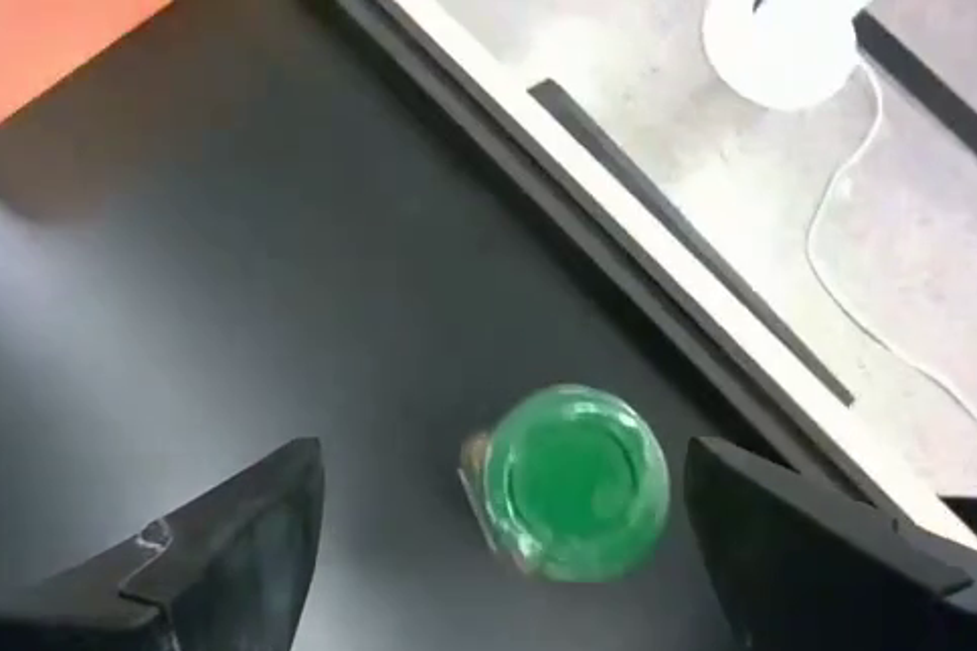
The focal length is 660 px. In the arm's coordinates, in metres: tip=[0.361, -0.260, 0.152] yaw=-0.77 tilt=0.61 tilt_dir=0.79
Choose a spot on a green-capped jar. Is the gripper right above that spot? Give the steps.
Green-capped jar: at (573, 486)
Spot straight below the gripper: (497, 489)
Error right in the picture ≈ 0.018 m
Error up in the picture ≈ 0.001 m
Picture right, in the arm's axes = (cos(yaw), sin(yaw)) = (cos(-0.77), sin(-0.77)) = (0.718, -0.696)
Picture up, in the arm's axes = (-sin(yaw), cos(yaw)) = (0.696, 0.718)
Move = error right × picture right + error up × picture up = 0.018 × (0.718, -0.696) + 0.001 × (0.696, 0.718) = (0.014, -0.012) m
New position = tip + move = (0.361, -0.260) + (0.014, -0.012) = (0.375, -0.272) m
Distance to move = √(0.014² + (-0.012)²) = 0.018 m
Lined up (within 0.02 m)? 0.018 < 0.02, so yes
